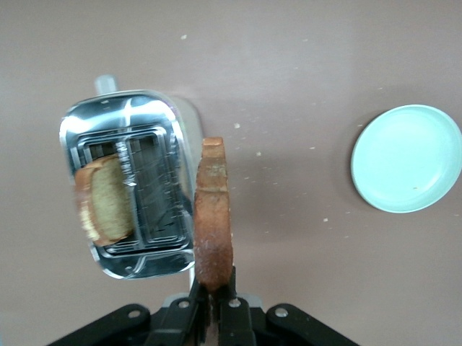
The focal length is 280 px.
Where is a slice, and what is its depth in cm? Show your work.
Pixel: (103, 198)
Edge pixels: (93, 161), (113, 243)
Apparent size = sqrt((113 - 93)^2 + (243 - 161)^2) = 84 px
Real size: about 10.4 cm
Distance from the camera = focal length * real size / apparent size = 280 * 10.4 / 84 = 34.7 cm
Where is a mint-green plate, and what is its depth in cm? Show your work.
Pixel: (406, 158)
Edge pixels: (406, 105), (406, 212)
Apparent size = 212 - 105 = 107 px
Real size: about 19.9 cm
Distance from the camera = focal length * real size / apparent size = 280 * 19.9 / 107 = 52.1 cm
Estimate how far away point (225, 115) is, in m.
0.511
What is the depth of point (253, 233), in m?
0.562
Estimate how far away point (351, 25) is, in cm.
47.4
